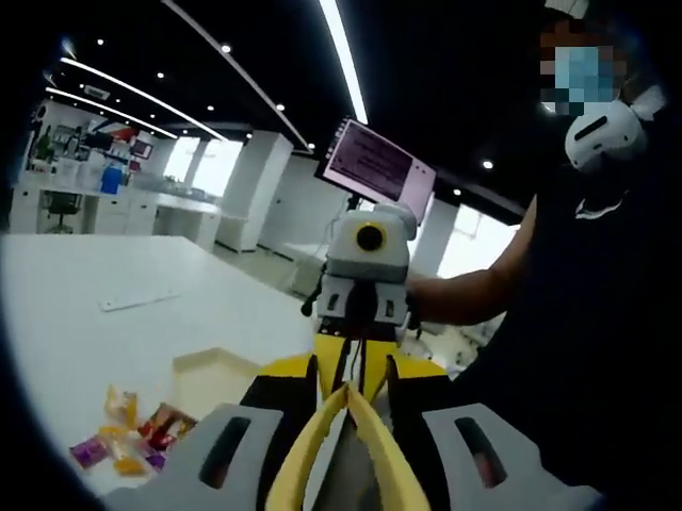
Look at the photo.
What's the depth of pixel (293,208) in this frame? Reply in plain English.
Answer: 4.97 metres or so.
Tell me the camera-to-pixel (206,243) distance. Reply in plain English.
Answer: I'd say 2.79 metres.
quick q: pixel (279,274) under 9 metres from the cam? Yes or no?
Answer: yes
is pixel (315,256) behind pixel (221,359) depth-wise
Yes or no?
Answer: yes
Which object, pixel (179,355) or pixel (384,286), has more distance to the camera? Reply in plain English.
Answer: Pixel (179,355), by depth.
